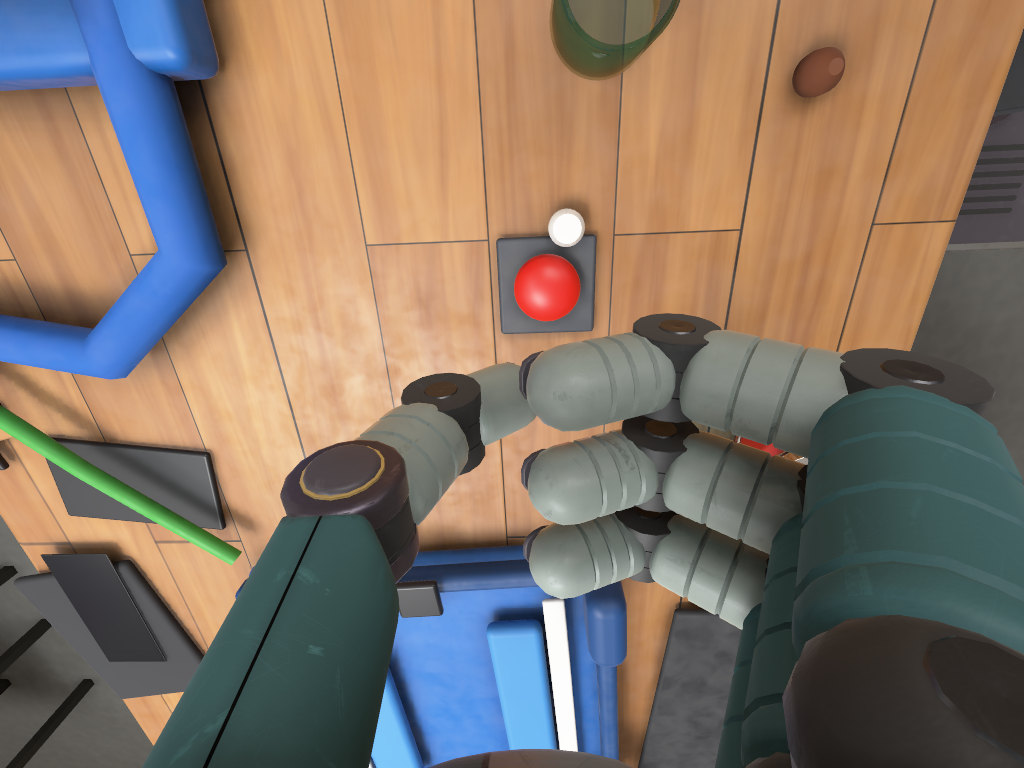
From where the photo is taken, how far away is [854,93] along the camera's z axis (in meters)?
0.40

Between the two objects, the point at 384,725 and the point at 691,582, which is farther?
the point at 384,725

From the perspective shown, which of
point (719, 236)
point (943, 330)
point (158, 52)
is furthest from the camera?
point (943, 330)

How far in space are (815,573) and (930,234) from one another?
1.872ft

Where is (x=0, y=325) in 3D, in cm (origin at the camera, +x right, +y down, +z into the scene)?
(-53.3, -6.1, 46.3)

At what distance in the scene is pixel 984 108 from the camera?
406mm

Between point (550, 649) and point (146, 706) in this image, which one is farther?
point (146, 706)

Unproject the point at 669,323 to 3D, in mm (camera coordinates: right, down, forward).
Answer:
(48, -18, 135)

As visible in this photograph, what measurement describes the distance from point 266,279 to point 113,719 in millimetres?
2939

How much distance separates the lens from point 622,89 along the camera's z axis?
1.336ft

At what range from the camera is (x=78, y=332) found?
0.47m

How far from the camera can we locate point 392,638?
0.10 meters

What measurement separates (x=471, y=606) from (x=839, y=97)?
2.382ft

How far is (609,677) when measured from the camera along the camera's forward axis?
0.67 m

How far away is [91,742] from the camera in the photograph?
88.64 inches

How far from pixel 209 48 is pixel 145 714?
1109 mm

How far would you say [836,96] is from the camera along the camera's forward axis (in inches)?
15.96

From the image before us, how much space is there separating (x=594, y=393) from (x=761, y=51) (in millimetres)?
451

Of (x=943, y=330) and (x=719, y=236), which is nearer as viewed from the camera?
(x=719, y=236)

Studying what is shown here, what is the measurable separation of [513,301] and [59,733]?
340.1cm

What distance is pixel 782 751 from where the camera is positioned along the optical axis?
7.5cm

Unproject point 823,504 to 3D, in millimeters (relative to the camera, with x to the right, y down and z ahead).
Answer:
(55, 21, 78)

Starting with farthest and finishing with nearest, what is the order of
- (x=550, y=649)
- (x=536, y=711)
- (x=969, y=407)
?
(x=536, y=711) → (x=550, y=649) → (x=969, y=407)
